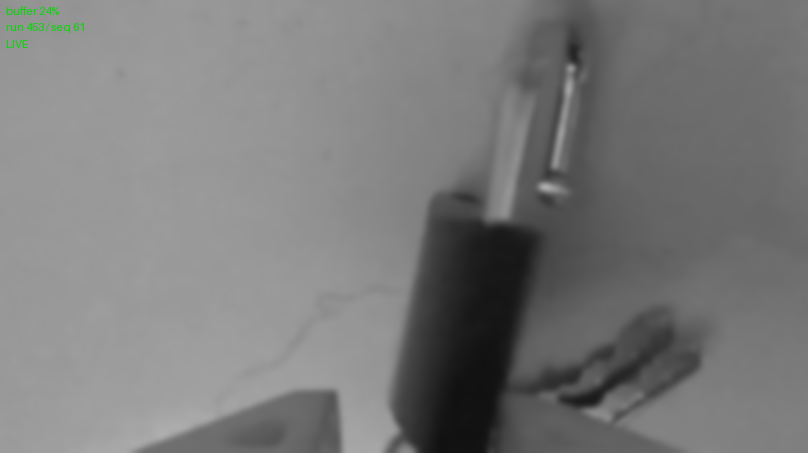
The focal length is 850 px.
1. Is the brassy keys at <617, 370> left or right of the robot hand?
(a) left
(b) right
b
